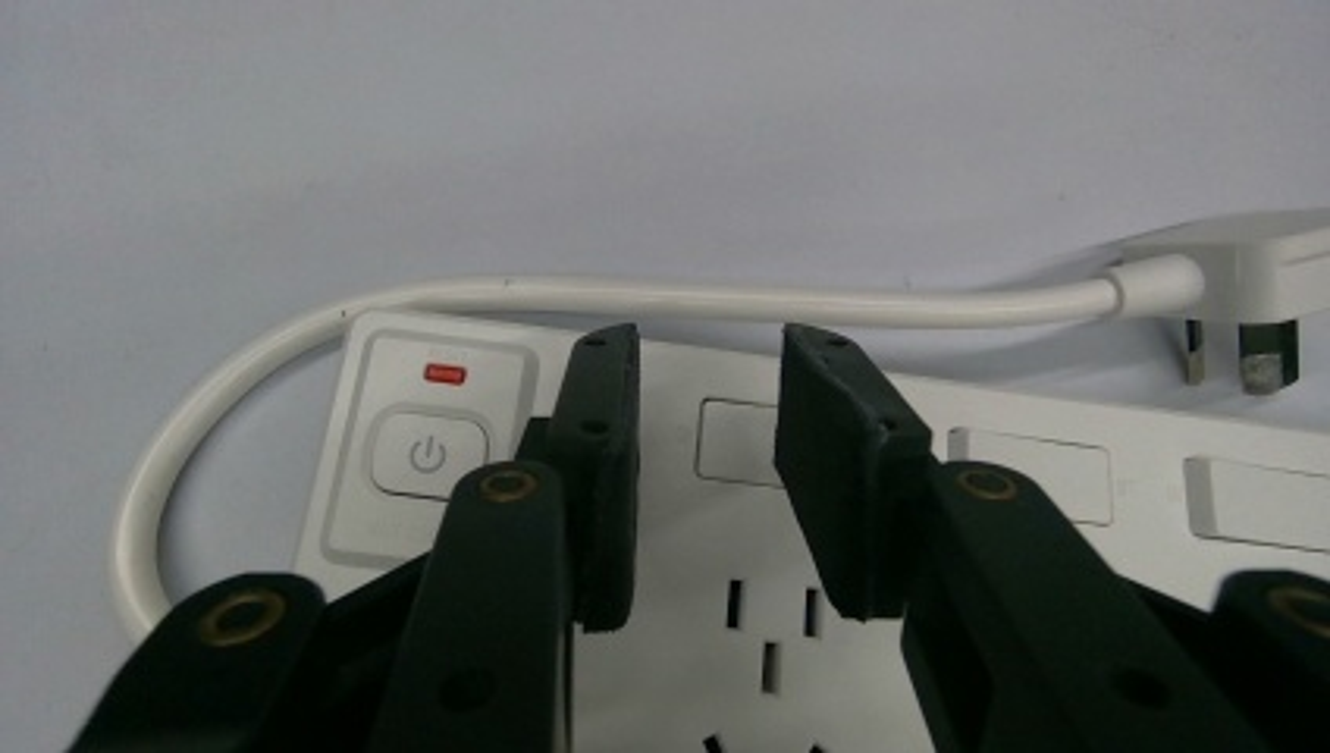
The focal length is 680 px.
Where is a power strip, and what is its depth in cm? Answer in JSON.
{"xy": [735, 669], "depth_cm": 10.7}
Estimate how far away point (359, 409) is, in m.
0.111
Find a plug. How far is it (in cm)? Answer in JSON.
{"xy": [1259, 252], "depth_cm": 12.4}
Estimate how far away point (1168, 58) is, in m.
0.175
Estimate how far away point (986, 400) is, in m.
0.121
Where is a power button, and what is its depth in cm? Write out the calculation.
Position in the image: (431, 447)
Edges: (424, 497), (433, 416)
Size in pixels = √((433 - 424)² + (497 - 416)²) = 81 px
Physical size ≈ 1.3 cm
Depth = focal length × physical size / size in pixels = 680 × 1.3 / 81 = 10.9 cm
